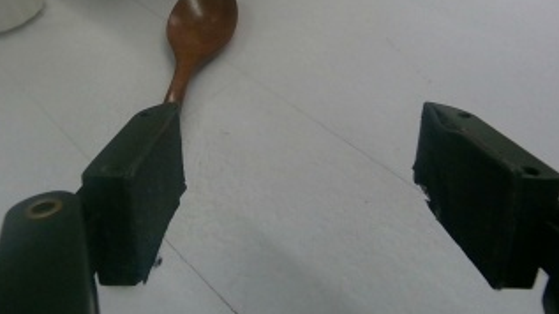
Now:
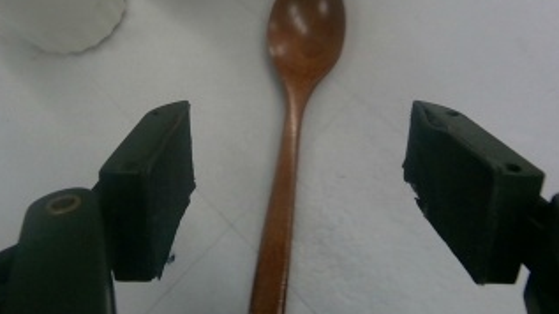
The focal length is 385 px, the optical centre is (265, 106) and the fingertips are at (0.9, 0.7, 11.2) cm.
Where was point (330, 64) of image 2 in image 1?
[221, 46]
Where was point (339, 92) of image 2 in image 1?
[230, 70]
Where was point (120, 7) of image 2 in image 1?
[37, 5]
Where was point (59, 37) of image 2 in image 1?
out of view
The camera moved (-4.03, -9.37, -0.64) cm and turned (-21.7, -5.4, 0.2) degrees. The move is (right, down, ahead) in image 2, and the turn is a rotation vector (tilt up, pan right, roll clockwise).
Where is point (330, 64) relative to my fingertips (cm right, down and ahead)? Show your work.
In image 1: (221, 46)
Lens distortion: small
With the camera's turn undone = (221, 46) rotated by (21.7, 5.4, -0.2) degrees = (254, -120)
Parallax in y = -120 − 64 = -184 px
Pixels from centre = -120 − 106 = -226 px
Depth = (focal length × move down − pixels from centre × move ahead) / parallax = (385 × (-9.37) − (-226) × (-0.64)) / (-184) = (-3607.45 − 144.64) / (-184) = -3752.09 / (-184) = 20.4 cm
Right of the camera = (x − centre x) × depth / focal length = (330 − 265) × 20.4 / 385 = 3.4 cm
Down from the camera = (y − centre y) × depth / focal length = (64 − 106) × 20.4 / 385 = -2.2 cm
From the fingertips = (right, down, depth) − fingertips = (3.4, -2.2, 20.4) − (0.9, 0.7, 11.2) = (2.5, -2.9, 9.2) cm
Would the fingertips close on that exact spot? no
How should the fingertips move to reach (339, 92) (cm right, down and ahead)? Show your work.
In image 1: (230, 70)
Lens distortion: small
With the camera's turn undone = (230, 70) rotated by (21.7, 5.4, -0.2) degrees = (264, -90)
Parallax in y = -90 − 92 = -182 px
Pixels from centre = -90 − 106 = -196 px
Depth = (focal length × move down − pixels from centre × move ahead) / parallax = (385 × (-9.37) − (-196) × (-0.64)) / (-182) = (-3607.45 − 125.44) / (-182) = -3732.89 / (-182) = 20.5 cm
Right of the camera = (x − centre x) × depth / focal length = (339 − 265) × 20.5 / 385 = 3.9 cm
Down from the camera = (y − centre y) × depth / focal length = (92 − 106) × 20.5 / 385 = -0.7 cm
From the fingertips = (right, down, depth) − fingertips = (3.9, -0.7, 20.5) − (0.9, 0.7, 11.2) = (3.0, -1.4, 9.3) cm
Would the fingertips close on that exact spot? no
